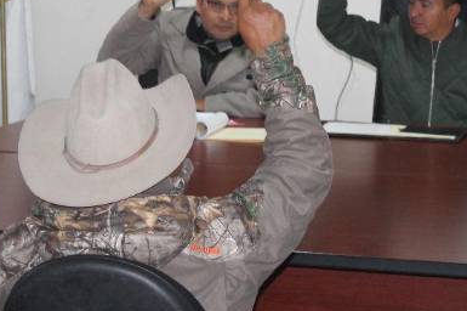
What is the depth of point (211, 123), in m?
3.570
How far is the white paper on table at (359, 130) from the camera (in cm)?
360.5
